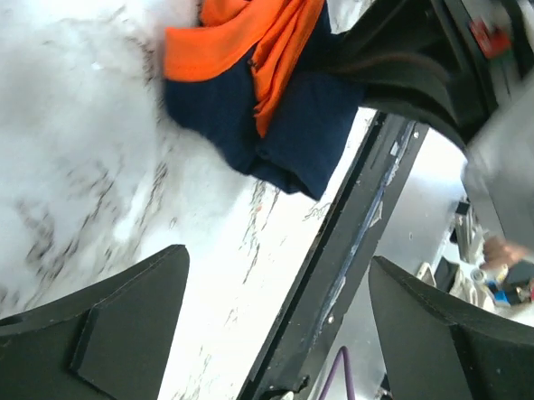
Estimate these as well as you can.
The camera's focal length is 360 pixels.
How much left-right adjustment before the fingers are lined up with the navy fabric near [297, 157]? In cm, please. Just the number. Count right as positive.
+1.1

what's the forward distance to the navy fabric near [297, 157] from the fingertips along the gripper's pointing direction
In cm, please. Just the number.
6.4

